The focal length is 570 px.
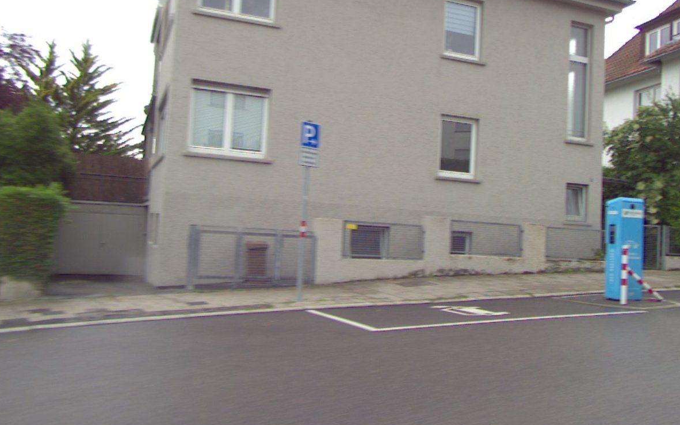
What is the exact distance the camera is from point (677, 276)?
43.8 feet

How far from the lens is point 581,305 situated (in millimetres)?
9602

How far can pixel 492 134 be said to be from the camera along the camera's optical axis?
1512 centimetres

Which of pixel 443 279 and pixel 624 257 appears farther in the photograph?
pixel 443 279

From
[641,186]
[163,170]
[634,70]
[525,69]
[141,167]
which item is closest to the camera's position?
[163,170]

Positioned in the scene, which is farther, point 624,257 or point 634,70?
point 634,70

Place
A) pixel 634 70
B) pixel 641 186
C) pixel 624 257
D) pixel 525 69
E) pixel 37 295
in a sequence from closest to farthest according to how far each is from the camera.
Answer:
pixel 37 295 → pixel 624 257 → pixel 525 69 → pixel 641 186 → pixel 634 70

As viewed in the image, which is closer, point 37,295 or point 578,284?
point 37,295

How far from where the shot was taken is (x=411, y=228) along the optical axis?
46.4ft

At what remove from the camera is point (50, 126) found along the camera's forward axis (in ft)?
49.1

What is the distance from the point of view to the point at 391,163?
1396cm

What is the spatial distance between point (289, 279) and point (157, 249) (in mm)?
2882

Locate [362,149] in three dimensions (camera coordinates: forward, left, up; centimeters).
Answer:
(1369, -54, 146)

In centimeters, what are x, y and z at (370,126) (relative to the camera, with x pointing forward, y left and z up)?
(1379, -73, 202)

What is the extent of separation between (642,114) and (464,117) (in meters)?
6.11

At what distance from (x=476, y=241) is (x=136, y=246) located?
11421 millimetres

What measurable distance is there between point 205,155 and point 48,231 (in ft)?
12.6

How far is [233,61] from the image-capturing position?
12.5 metres

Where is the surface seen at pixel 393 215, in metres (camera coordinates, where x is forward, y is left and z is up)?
(14.06, -1.30, -0.07)

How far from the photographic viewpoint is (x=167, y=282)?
11861mm

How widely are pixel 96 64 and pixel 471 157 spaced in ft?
72.1

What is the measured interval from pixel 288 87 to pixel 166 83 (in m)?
2.76

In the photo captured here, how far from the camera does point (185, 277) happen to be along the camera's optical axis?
1070 centimetres
